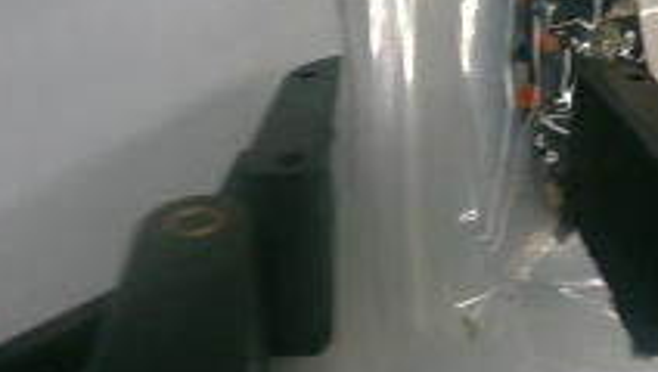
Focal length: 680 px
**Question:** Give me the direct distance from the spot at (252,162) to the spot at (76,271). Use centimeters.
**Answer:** 3.3 cm

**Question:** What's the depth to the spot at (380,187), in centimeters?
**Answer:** 11.1 cm

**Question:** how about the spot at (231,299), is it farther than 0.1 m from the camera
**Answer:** nope

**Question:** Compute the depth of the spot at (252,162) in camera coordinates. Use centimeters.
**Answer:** 7.7 cm

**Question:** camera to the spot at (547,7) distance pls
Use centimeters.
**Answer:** 11.8 cm

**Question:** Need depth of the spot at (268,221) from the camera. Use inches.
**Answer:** 3.0 in

